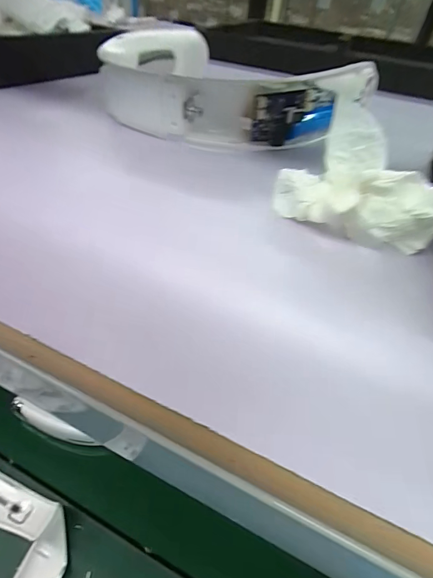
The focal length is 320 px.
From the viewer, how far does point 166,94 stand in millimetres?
233

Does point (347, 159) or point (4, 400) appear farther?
point (4, 400)

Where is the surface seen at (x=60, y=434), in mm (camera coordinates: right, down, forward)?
(-246, 230, 502)

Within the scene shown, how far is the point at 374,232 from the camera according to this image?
0.15 metres

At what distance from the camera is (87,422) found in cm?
12.2

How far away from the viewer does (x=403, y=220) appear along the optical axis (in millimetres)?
148

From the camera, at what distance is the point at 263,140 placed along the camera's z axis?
0.836 feet

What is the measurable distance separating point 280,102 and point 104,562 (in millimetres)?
553

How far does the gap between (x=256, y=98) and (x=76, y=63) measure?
0.19 meters

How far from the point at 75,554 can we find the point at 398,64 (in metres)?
0.91

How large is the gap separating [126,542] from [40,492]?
5.58 inches

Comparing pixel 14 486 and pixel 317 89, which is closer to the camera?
pixel 317 89

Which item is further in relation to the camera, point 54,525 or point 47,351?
point 54,525

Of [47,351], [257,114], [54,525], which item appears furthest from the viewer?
[54,525]

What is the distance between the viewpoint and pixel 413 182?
0.14m

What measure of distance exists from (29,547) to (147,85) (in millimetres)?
538

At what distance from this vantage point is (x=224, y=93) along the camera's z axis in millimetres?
231

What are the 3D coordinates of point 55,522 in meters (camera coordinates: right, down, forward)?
(-0.214, 0.310, 0.424)

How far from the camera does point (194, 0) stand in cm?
198.1

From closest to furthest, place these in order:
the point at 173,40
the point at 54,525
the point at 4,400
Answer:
the point at 173,40 < the point at 54,525 < the point at 4,400

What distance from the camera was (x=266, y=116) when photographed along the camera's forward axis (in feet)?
0.79

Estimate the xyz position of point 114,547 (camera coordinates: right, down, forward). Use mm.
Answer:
(-135, 341, 421)

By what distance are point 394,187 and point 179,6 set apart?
2.56 m
